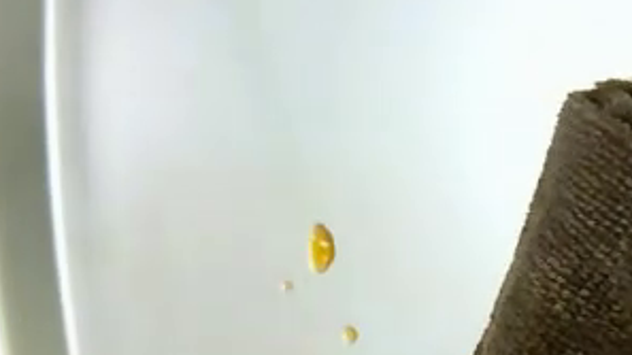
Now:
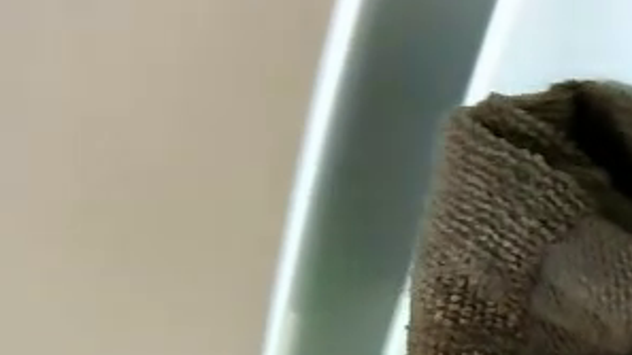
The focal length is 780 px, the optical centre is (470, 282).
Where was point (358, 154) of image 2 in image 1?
[21, 278]
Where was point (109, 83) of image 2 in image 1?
out of view
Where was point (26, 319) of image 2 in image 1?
out of view
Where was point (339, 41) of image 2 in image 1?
out of view
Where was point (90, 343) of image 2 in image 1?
out of view
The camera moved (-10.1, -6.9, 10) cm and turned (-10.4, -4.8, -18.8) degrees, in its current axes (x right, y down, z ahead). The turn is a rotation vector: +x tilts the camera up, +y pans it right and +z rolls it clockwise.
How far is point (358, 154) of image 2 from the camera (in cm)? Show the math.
Same point in image 1: (21, 278)
Lens distortion: too large to triangulate
Estimated depth ≈ 14.7 cm
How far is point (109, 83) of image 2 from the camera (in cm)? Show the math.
Same point in image 1: out of view, so can't triangulate
Estimated depth ≈ 23.4 cm
